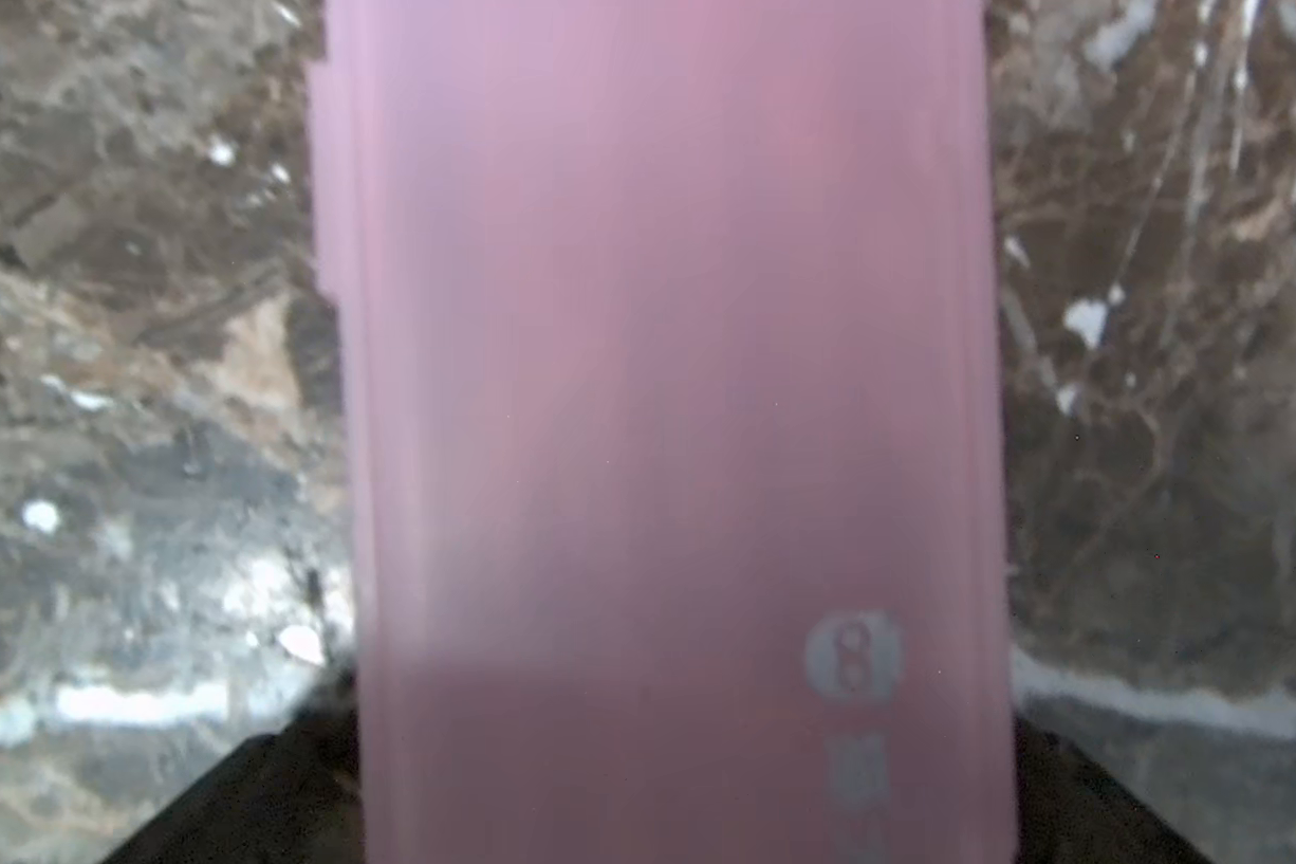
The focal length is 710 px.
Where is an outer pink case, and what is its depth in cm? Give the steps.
Pixel: (650, 107)
Endpoints: (345, 349), (994, 324)
Size in the image = sqrt((994 - 345)^2 + (349 - 324)^2) = 649 px
True size ≈ 8.7 cm
Depth = focal length * true size / size in the image = 710 * 8.7 / 649 = 9.5 cm
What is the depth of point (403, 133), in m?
0.095
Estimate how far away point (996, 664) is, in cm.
9.5
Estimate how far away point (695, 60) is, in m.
0.096
